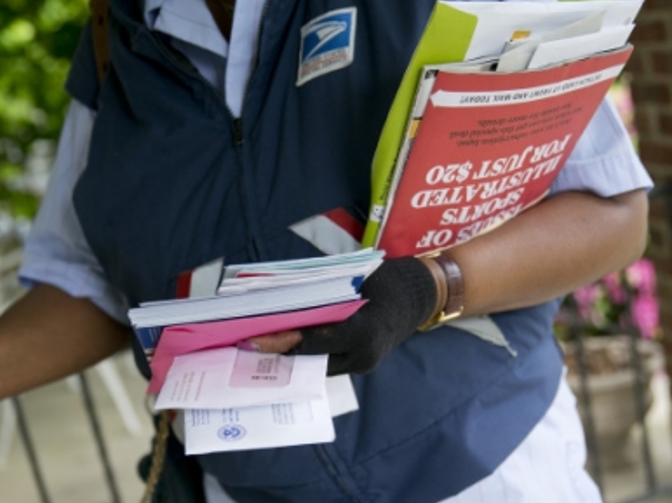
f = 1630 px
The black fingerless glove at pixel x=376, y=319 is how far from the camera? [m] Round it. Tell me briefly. Close to 1.3 meters.
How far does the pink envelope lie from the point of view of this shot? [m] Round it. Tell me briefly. 1.3 meters, roughly.
